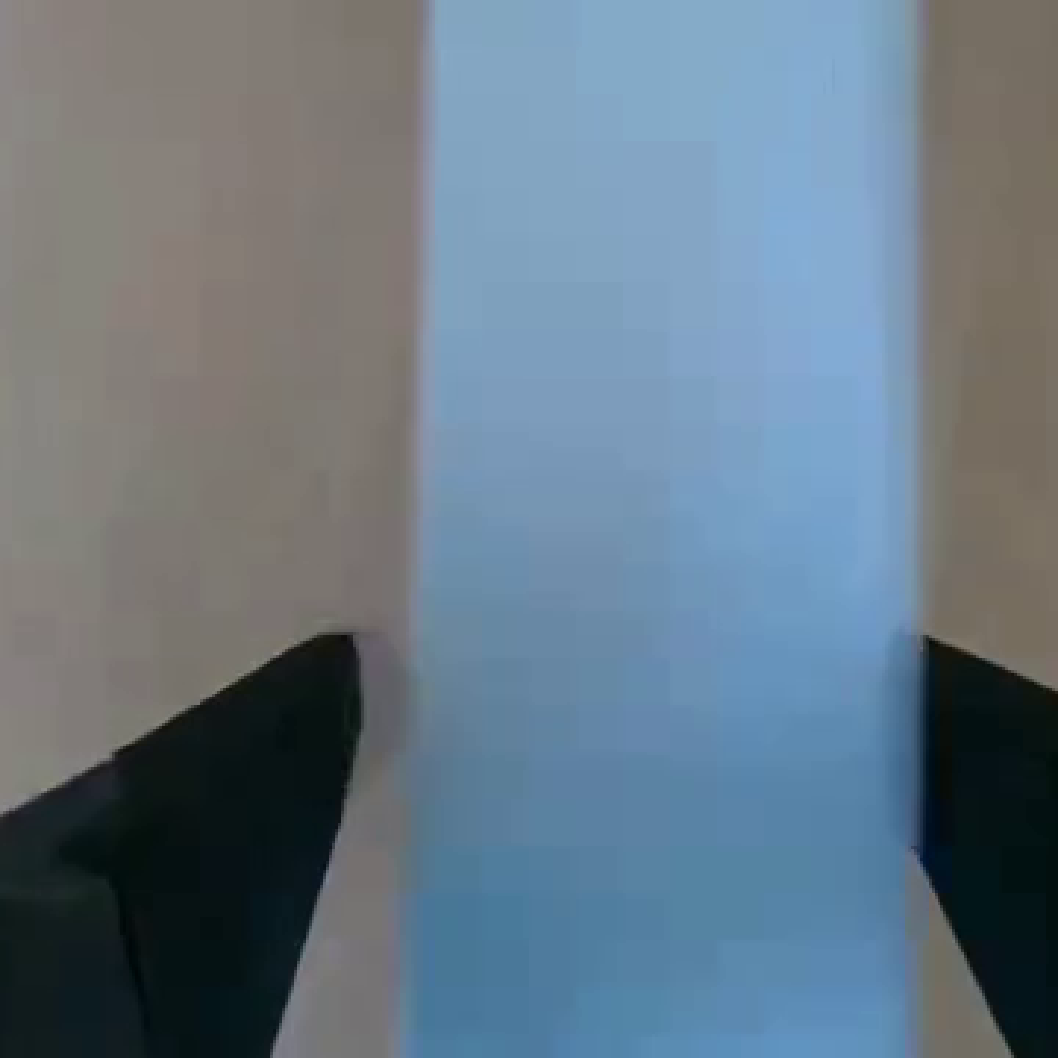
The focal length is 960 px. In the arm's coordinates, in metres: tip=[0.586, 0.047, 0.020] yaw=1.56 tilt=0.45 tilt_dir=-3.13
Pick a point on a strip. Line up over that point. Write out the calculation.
Strip: at (662, 468)
Where the gripper would land: (613, 694)
Gap right in the image ≈ 0.005 m
Gap up in the image ≈ 0.023 m
Image right, in the arm's axes = (cos(yaw), sin(yaw)) = (cos(1.56), sin(1.56)) = (0.011, 1.000)
Image up, in the arm's axes = (-sin(yaw), cos(yaw)) = (-1.000, 0.011)
Move = gap right × image right + gap up × image up = 0.005 × (0.011, 1.000) + 0.023 × (-1.000, 0.011) = (-0.023, 0.005) m
New position = tip + move = (0.586, 0.047) + (-0.023, 0.005) = (0.563, 0.052) m
Distance to move = √((-0.023)² + 0.005²) = 0.024 m
Lined up before the move (within 0.02 m)? 0.024 ≥ 0.02, so no
